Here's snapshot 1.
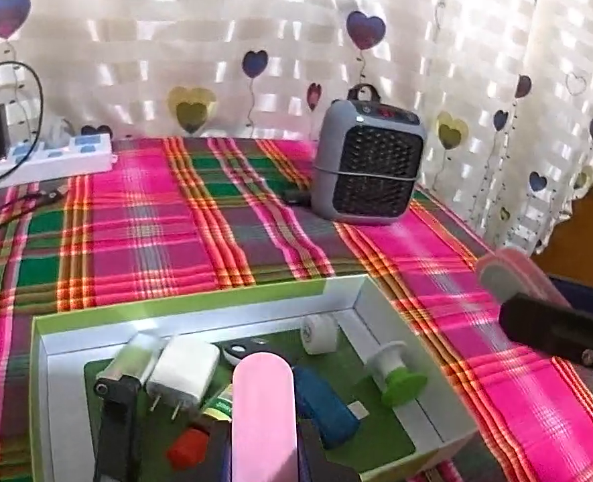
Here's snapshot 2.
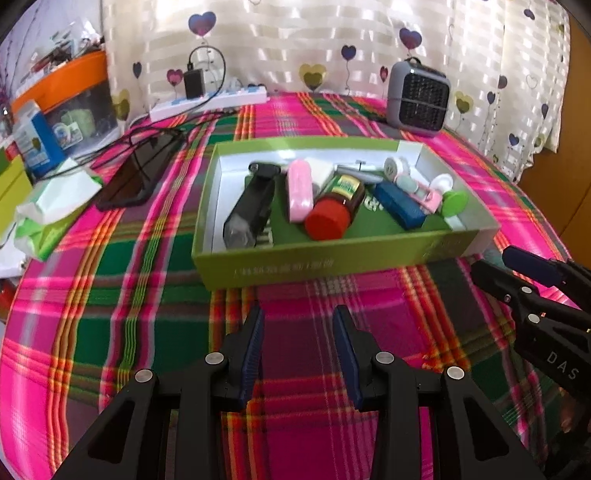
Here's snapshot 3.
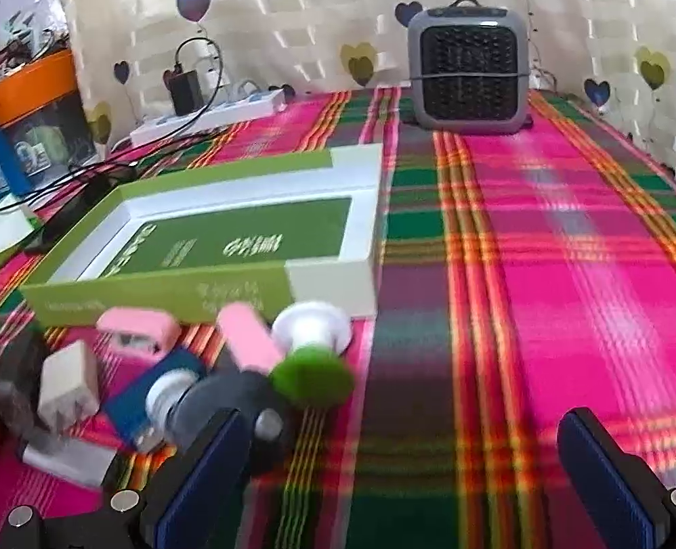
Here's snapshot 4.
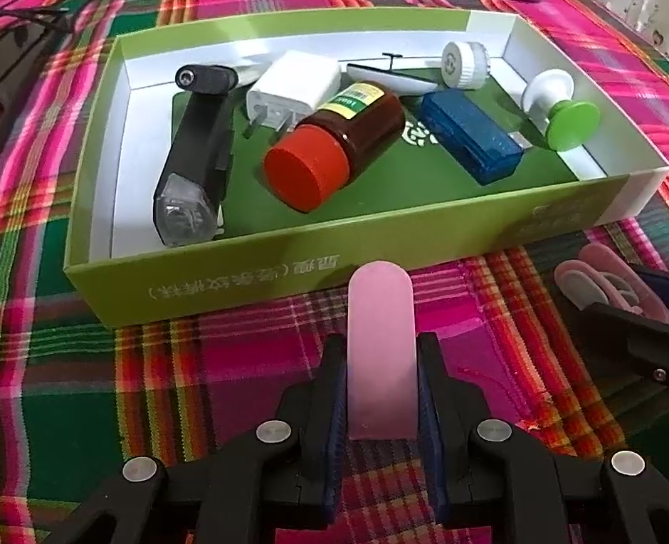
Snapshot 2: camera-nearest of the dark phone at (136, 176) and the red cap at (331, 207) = red cap
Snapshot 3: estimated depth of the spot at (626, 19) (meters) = 0.447
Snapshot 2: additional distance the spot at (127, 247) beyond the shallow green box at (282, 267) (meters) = 0.031
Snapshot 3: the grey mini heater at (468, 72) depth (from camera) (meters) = 0.348
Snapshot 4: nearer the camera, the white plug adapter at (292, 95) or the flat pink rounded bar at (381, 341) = flat pink rounded bar
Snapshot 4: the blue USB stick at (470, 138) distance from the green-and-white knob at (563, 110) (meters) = 0.053
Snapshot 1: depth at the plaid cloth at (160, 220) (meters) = 0.376
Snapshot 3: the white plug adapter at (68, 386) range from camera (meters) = 0.166
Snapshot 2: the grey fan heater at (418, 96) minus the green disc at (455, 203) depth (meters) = 0.115
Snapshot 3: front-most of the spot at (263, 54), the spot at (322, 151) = spot at (322, 151)
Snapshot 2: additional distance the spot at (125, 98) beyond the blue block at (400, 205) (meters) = 0.172
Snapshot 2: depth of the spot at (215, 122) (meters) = 0.356
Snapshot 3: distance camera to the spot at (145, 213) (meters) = 0.346
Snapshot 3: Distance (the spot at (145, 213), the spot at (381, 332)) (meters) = 0.263
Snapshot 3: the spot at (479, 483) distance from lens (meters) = 0.123
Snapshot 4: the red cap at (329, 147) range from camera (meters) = 0.146
